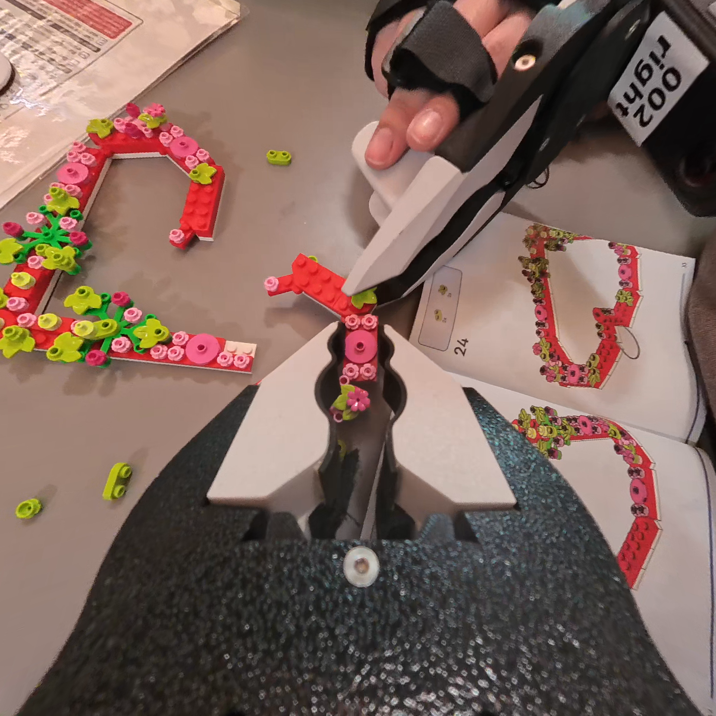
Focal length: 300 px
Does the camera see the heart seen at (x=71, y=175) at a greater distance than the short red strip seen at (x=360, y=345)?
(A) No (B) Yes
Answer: (B) Yes
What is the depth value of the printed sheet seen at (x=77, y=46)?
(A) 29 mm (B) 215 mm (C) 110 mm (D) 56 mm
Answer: (B) 215 mm
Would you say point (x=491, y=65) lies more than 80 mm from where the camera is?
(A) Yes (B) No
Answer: (A) Yes
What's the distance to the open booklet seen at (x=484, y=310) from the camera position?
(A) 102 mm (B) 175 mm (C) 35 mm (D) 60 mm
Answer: (B) 175 mm
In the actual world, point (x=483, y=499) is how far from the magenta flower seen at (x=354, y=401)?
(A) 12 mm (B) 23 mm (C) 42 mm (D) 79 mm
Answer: (D) 79 mm
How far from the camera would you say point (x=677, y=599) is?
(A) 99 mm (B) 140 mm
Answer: (B) 140 mm
